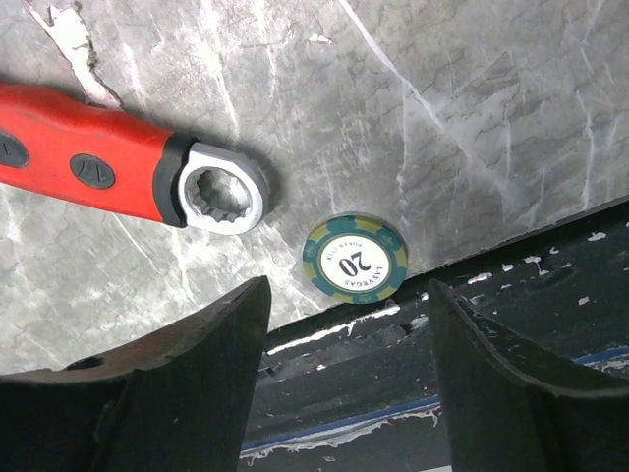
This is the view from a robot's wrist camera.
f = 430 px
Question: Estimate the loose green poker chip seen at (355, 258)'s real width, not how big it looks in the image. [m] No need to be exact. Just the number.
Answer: 0.04

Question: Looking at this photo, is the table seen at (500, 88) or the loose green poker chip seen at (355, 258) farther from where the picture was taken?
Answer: loose green poker chip

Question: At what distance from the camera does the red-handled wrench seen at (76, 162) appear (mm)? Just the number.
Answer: 134

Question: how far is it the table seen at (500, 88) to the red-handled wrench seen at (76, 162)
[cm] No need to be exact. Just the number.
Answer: 13

